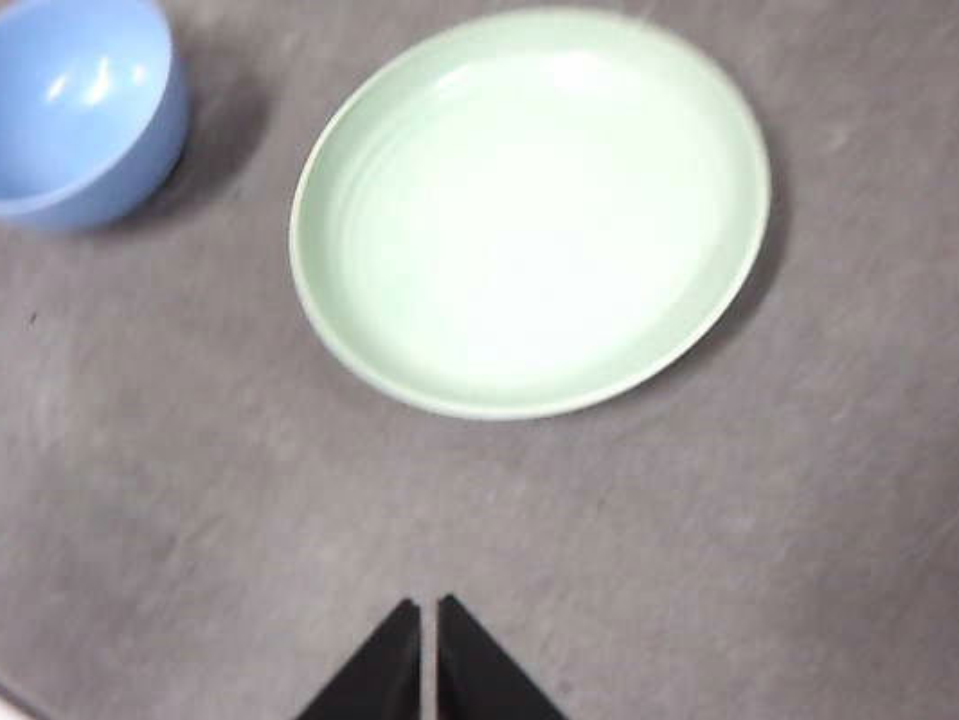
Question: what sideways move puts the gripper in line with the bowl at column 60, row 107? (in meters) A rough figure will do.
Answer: 0.20 m to the left.

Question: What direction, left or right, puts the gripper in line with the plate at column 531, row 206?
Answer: Right.

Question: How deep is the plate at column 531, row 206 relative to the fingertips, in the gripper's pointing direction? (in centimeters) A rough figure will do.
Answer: Around 27 cm.

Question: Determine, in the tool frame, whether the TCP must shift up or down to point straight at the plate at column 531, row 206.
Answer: Up.

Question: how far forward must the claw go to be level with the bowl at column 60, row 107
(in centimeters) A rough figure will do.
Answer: Around 38 cm.

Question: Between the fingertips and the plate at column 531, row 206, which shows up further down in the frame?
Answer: The fingertips.

